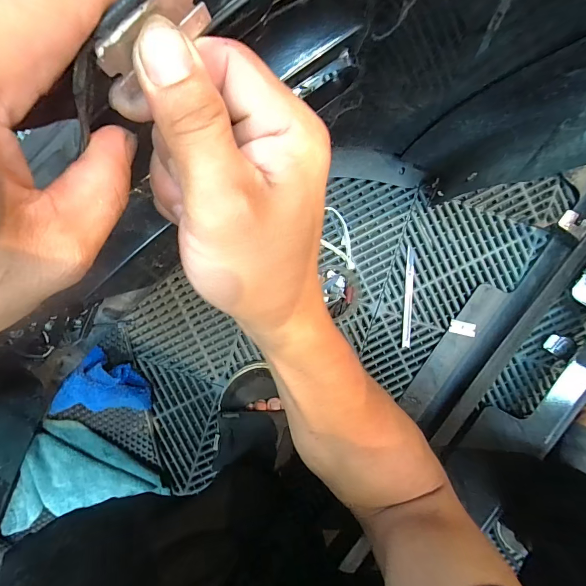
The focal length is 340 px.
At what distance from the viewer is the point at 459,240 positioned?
1.763 ft

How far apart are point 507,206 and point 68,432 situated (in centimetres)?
77.4

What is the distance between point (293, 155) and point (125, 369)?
0.51 metres

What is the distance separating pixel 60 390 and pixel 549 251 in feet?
2.57

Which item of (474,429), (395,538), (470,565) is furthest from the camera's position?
(474,429)

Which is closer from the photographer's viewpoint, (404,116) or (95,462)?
(404,116)

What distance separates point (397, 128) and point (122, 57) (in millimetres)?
403

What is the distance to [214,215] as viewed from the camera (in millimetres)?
115

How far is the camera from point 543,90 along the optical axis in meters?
0.30

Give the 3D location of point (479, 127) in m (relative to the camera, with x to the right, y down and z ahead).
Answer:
(0.209, -0.186, 0.386)

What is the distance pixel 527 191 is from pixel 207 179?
57.1cm

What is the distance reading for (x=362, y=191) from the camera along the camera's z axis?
0.54m

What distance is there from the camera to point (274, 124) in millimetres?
127

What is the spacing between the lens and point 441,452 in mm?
528

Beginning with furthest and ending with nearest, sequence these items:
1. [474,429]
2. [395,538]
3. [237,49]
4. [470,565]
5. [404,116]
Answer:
[474,429] → [404,116] → [395,538] → [470,565] → [237,49]

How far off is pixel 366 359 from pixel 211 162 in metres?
0.48

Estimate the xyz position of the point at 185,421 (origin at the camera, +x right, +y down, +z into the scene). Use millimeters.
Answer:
(-175, 210, 561)

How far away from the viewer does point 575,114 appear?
0.30 metres

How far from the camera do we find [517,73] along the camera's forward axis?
0.29m

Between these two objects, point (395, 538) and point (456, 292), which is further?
point (456, 292)

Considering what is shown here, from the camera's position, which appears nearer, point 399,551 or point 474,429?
point 399,551

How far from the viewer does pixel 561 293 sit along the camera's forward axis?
19.87 inches

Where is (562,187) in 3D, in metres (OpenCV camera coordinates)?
(0.410, -0.160, 0.522)
